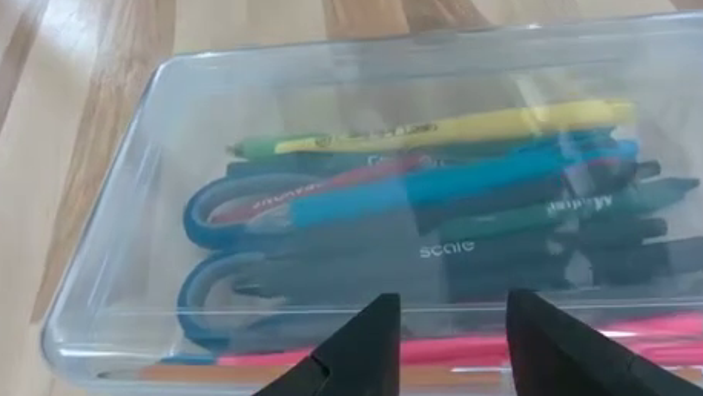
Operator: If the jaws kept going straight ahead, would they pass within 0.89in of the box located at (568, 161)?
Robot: No
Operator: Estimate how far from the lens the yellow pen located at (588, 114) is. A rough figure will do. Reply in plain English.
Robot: The yellow pen located at (588, 114) sits about 8in away.
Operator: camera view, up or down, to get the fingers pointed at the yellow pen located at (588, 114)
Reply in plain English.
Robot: Go up.
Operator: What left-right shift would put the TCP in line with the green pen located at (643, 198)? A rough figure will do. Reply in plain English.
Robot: Estimate: 3in to the right.
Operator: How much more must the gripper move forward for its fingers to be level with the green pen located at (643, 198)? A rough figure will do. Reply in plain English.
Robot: Still 3in.
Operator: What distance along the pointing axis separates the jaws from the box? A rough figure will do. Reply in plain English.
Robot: That'd be 4in.
